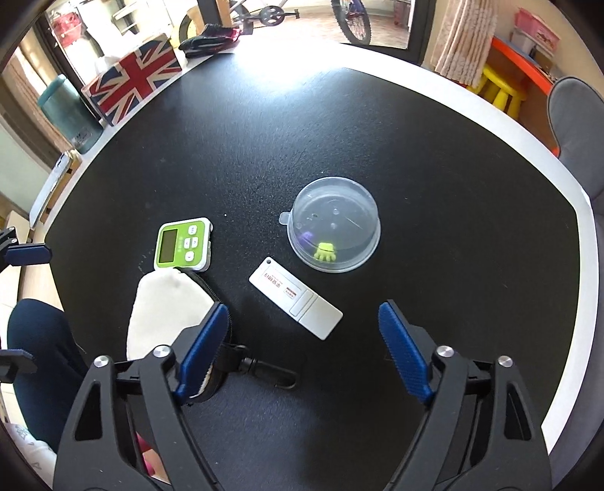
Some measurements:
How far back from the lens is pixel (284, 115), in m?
I'd say 0.20 m.
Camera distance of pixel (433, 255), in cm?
I'd say 14 cm.
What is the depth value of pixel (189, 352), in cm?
About 7 cm.
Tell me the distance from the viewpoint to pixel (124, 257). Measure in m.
Estimated at 0.16 m.
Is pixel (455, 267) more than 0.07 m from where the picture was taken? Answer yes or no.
Yes.
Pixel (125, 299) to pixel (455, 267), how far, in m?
It's about 0.25 m.
